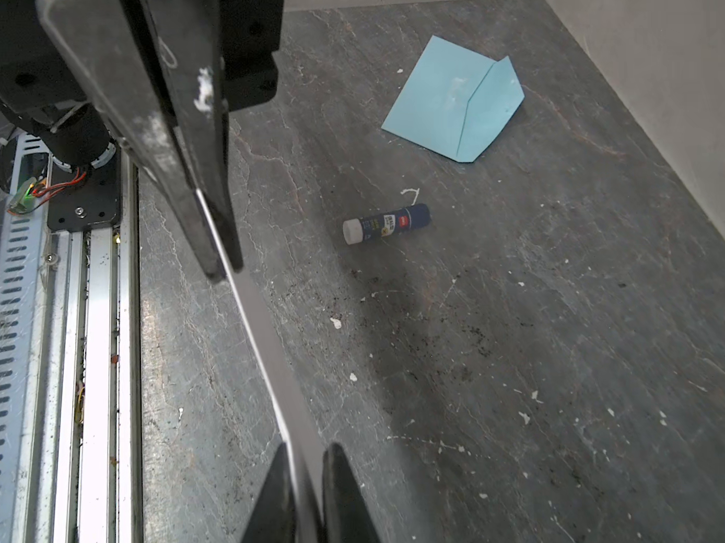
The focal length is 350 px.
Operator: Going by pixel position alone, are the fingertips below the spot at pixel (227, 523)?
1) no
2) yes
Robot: 1
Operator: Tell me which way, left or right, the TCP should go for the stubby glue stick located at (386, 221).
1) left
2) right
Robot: 2
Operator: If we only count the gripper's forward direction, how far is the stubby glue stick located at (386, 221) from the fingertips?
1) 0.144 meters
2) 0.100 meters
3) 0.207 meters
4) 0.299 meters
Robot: 4
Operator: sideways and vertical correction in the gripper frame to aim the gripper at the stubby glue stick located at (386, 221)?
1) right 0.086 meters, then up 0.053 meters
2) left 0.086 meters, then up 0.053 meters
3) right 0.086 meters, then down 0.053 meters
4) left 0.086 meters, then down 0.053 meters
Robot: 3
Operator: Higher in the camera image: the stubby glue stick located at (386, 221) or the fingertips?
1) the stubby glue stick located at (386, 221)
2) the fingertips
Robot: 1
